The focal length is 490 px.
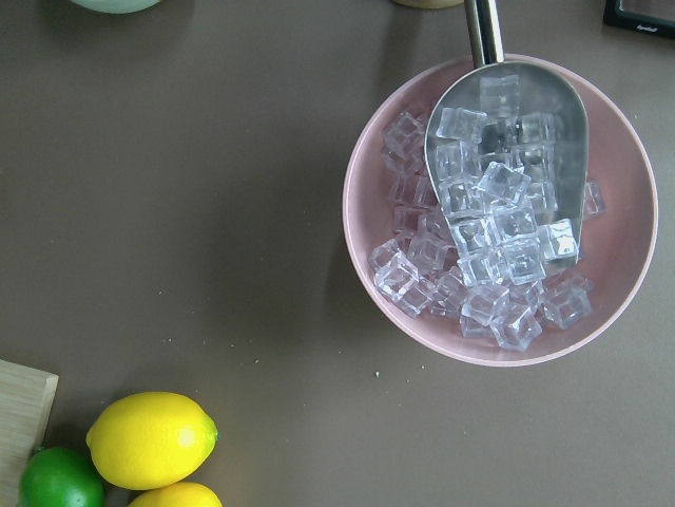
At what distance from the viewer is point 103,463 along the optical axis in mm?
339

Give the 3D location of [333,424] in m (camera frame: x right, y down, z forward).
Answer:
(-0.004, 0.140, 0.397)

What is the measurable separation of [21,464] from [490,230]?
39.5 cm

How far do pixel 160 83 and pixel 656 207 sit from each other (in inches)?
15.17

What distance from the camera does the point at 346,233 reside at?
1.008ft

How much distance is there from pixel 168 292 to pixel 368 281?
185 mm

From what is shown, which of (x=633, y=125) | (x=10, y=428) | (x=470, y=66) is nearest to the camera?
(x=470, y=66)

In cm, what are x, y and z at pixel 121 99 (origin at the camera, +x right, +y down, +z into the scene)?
(-18.4, -12.9, 41.4)

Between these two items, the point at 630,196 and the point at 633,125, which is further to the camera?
the point at 633,125

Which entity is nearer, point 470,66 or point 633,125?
point 470,66

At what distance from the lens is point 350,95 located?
0.41 m

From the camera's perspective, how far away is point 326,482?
394 mm

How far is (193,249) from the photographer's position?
40.6 cm

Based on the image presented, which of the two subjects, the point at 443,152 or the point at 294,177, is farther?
the point at 294,177

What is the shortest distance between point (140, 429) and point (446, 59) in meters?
0.38

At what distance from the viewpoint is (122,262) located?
40.6 centimetres

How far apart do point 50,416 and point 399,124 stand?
0.36m

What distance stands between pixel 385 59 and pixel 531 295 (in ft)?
0.76

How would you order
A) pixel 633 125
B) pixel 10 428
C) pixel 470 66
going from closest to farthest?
pixel 470 66, pixel 10 428, pixel 633 125

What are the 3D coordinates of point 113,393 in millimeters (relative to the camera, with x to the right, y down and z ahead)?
(-185, 116, 399)

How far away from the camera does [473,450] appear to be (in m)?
0.40

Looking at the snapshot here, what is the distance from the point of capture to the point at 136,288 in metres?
0.41

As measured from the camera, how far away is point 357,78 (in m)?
0.41
